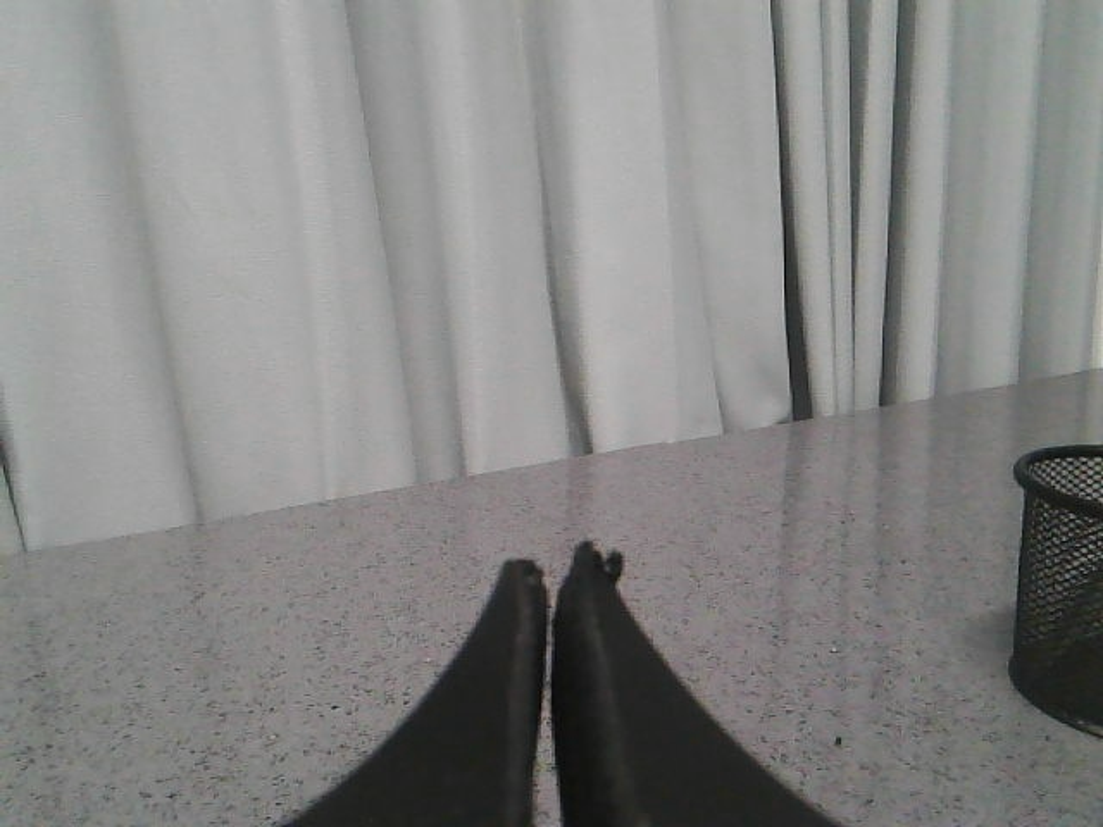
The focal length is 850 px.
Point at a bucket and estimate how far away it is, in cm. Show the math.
Location: (1064, 578)
Edges: (1055, 447), (1055, 717)
Span in pixels = 717 − 447 = 270 px
Actual span ≈ 11.5 cm
Depth = focal length × actual span ÷ span in pixels = 850 × 11.5 ÷ 270 = 36.2 cm
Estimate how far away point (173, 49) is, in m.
0.565
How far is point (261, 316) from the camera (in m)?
0.603
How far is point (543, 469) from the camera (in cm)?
68.2
